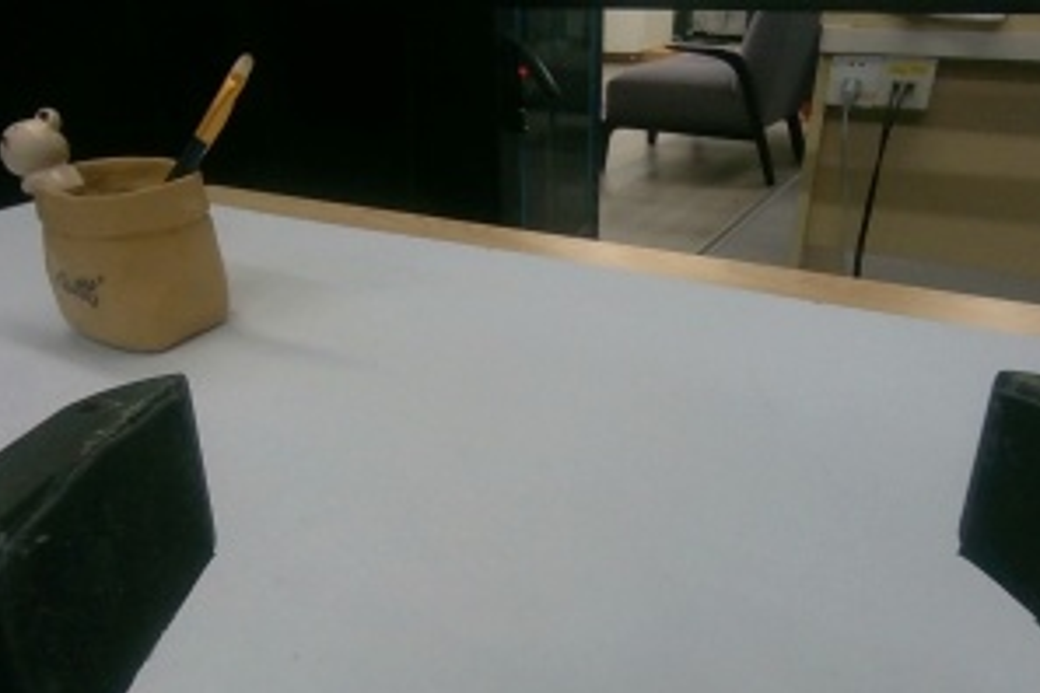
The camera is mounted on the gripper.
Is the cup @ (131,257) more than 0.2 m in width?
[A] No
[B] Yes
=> [A] No
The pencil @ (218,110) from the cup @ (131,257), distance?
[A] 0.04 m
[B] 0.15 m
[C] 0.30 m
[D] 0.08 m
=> [D] 0.08 m
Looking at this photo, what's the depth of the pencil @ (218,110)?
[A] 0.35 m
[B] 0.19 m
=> [A] 0.35 m
